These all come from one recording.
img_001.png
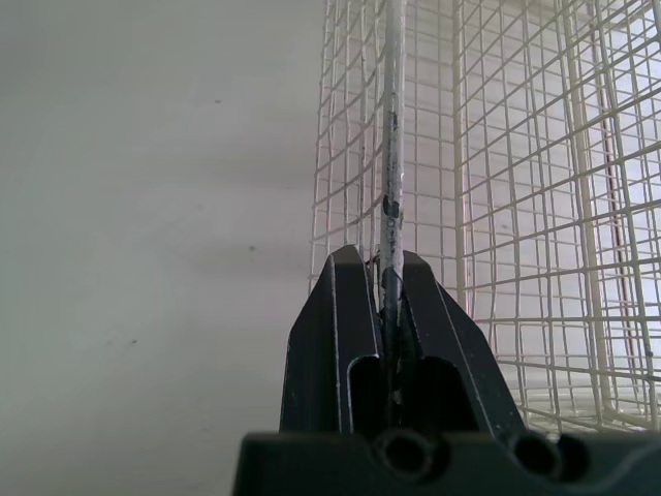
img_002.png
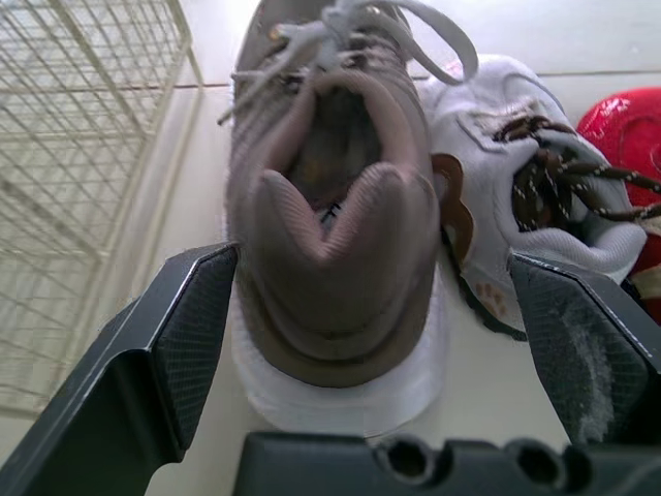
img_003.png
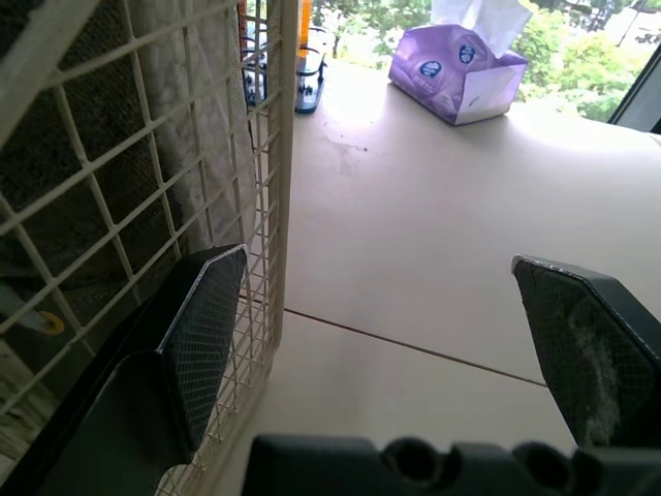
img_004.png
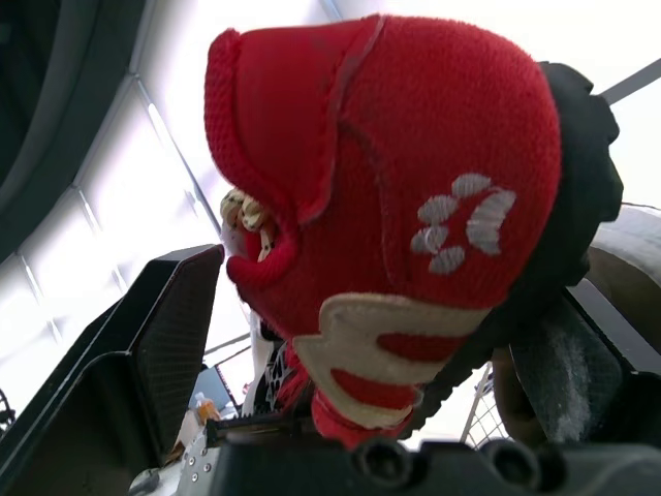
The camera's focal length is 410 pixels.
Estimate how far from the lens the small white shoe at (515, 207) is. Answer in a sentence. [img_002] It's roughly 0.147 metres from the lens.
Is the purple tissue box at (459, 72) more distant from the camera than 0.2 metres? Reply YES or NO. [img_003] YES
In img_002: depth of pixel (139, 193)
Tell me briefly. Looks like 0.222 metres.
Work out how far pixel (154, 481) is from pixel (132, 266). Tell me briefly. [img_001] Best guess: 0.078 metres.
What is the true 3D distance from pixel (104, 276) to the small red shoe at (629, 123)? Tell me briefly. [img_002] 0.249 metres
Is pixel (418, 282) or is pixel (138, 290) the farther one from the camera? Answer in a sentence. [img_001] Pixel (138, 290), it's more distant.
